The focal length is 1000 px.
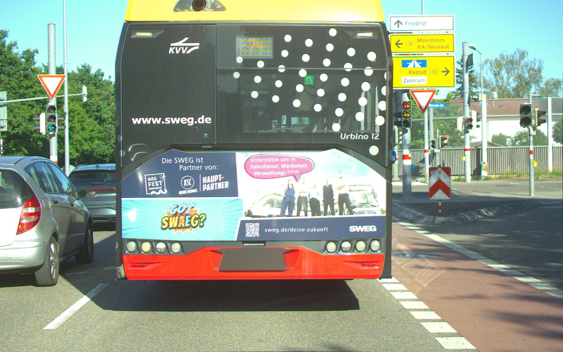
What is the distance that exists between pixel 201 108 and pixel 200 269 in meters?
1.45

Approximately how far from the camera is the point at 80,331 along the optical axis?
347 inches

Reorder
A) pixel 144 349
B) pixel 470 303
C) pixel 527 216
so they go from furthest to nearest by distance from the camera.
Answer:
pixel 527 216 > pixel 470 303 > pixel 144 349

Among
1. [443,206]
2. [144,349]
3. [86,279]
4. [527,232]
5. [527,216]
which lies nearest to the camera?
[144,349]

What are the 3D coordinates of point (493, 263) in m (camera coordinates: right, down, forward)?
(3.11, 1.31, 14.61)

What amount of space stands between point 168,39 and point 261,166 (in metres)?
1.45

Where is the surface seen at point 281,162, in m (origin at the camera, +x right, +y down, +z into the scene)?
(0.02, -0.09, 9.44)

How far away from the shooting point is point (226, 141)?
9051 millimetres

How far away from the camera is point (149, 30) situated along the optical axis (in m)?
9.02

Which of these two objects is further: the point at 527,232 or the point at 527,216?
the point at 527,216

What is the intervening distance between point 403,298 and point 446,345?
2809 millimetres

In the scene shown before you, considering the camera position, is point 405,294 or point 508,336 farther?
point 405,294

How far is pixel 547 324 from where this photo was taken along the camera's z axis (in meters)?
9.33

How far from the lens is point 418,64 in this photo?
101ft

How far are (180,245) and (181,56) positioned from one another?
66.7 inches

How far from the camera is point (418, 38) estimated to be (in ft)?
101

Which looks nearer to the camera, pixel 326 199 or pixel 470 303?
pixel 326 199

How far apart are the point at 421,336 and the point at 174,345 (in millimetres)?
2119

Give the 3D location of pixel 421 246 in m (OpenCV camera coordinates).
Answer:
(2.43, 1.25, 17.14)

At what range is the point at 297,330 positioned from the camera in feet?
29.0

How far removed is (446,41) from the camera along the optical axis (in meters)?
30.7

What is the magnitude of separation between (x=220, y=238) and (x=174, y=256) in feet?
1.65

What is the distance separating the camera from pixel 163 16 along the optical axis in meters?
9.12
